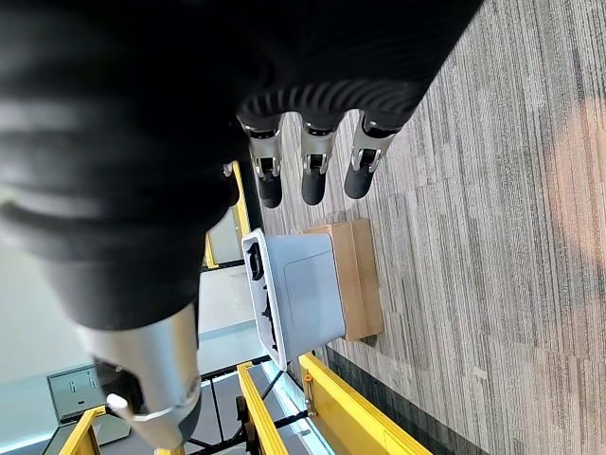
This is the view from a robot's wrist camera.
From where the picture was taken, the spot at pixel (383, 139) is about 4.9 in away.
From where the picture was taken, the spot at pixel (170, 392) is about 3.3 in away.
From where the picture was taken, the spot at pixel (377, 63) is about 2.6 in away.
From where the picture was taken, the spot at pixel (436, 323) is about 31.4 in away.
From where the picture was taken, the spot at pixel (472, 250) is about 26.2 in away.
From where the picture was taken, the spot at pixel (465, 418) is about 30.4 in away.
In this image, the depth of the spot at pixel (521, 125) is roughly 20.8 in.
